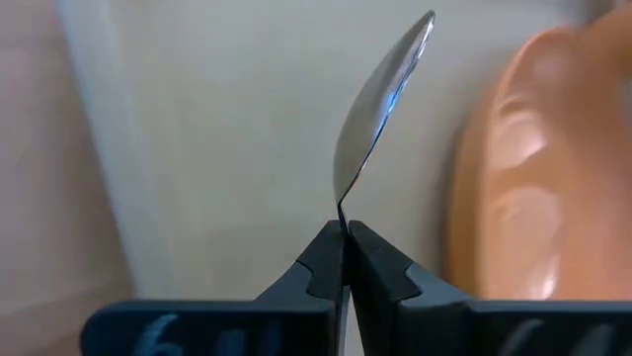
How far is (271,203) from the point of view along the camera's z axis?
0.119 meters

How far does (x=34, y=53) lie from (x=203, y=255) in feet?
0.234

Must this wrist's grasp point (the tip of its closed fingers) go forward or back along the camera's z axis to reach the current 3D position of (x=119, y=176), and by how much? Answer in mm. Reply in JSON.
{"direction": "back", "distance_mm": 18}

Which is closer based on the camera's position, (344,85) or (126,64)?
(126,64)

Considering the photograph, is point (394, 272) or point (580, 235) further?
point (580, 235)

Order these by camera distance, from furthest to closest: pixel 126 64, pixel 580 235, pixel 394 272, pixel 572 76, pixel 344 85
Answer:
pixel 580 235, pixel 572 76, pixel 344 85, pixel 126 64, pixel 394 272

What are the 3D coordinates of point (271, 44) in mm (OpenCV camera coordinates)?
(-18, -52, 122)

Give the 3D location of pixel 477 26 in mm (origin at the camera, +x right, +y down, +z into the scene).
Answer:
(104, -101, 206)

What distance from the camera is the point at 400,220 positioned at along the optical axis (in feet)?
0.529

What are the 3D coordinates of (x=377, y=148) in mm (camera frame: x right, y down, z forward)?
(28, -15, 153)

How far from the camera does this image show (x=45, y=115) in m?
0.082

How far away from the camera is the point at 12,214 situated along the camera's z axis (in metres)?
0.079

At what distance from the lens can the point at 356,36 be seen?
147 millimetres

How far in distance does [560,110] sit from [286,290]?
28.4cm

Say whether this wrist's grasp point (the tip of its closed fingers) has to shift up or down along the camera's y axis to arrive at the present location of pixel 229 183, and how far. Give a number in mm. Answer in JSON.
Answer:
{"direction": "up", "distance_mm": 18}

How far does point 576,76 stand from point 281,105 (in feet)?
0.777

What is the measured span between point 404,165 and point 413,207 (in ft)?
0.072

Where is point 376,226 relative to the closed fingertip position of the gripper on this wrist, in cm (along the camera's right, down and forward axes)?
(1.7, 0.3, 4.1)

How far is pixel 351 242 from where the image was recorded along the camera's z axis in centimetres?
9.0

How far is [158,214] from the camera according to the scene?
99mm

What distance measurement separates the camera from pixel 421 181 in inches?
6.68

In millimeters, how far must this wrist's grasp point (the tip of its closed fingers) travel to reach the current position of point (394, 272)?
41

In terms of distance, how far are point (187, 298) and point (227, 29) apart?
9.2 cm

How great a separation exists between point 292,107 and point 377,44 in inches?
2.40

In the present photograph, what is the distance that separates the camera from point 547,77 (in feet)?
0.751

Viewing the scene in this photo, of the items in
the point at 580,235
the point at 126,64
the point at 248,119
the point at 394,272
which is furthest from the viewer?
the point at 580,235

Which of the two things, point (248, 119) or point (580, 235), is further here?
point (580, 235)
